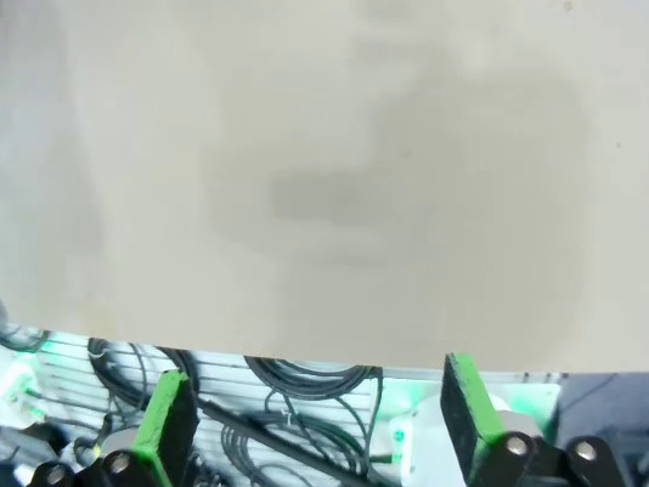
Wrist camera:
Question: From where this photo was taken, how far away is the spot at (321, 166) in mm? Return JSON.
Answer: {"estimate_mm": 270}

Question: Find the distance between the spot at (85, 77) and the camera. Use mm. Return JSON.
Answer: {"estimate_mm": 267}

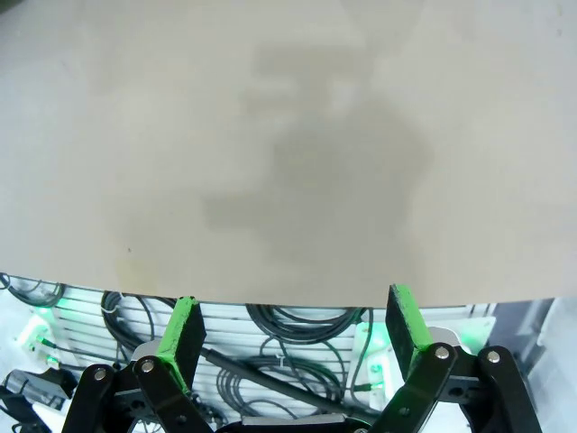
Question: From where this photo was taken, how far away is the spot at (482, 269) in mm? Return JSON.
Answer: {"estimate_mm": 261}

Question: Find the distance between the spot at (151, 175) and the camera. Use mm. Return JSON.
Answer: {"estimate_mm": 245}

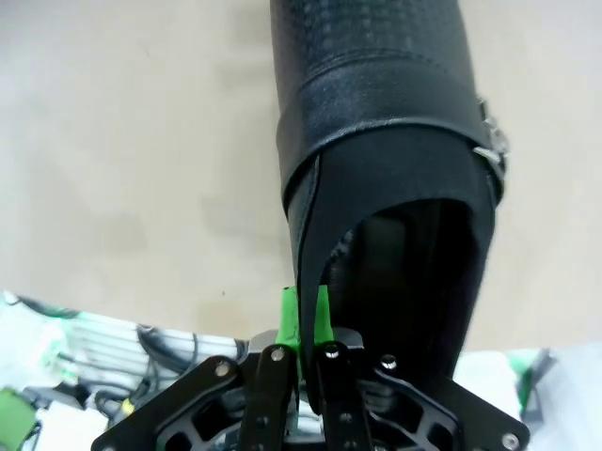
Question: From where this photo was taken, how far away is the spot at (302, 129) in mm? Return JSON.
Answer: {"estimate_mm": 88}

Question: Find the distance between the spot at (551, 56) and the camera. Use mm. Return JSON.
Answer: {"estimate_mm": 151}

